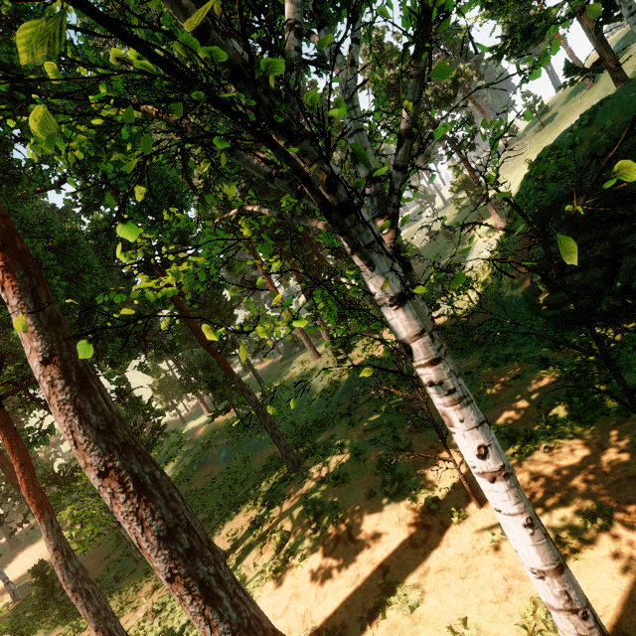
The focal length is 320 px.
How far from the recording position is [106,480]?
6270 millimetres

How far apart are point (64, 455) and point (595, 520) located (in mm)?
77966

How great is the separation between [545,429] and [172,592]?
11.2 meters

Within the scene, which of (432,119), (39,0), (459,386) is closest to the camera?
(39,0)

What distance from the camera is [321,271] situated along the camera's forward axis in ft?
129

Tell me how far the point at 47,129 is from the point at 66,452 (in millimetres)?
83256

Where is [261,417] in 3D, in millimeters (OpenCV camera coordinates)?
(-2963, 5270, 16781)

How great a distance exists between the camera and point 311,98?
3096mm

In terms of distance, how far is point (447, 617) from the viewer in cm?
670

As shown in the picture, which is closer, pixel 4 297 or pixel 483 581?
pixel 4 297

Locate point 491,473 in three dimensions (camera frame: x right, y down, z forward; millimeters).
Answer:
(2435, 2184, 4465)

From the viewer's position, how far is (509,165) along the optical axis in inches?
1938

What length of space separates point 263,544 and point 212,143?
44.0 feet

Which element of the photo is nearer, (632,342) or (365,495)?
(365,495)

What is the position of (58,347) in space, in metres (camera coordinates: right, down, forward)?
(-5.25, 0.59, 6.43)

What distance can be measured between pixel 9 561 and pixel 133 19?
1809 inches

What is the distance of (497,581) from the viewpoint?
22.5ft

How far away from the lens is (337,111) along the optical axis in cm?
298

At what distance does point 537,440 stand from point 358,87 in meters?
11.8

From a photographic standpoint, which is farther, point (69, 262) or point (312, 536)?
point (69, 262)

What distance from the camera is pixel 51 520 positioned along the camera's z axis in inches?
405

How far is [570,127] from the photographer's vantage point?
16.4m

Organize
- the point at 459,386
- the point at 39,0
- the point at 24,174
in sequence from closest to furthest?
the point at 39,0
the point at 459,386
the point at 24,174
